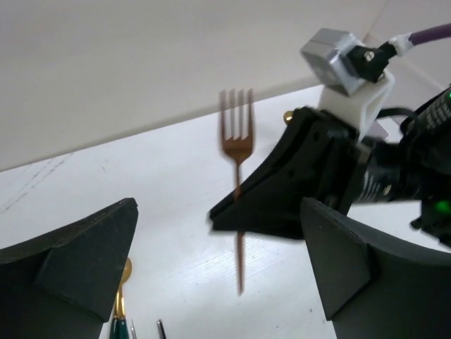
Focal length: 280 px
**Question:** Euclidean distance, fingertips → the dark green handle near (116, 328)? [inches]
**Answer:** 15.1

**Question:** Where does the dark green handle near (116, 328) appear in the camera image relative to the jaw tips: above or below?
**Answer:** below

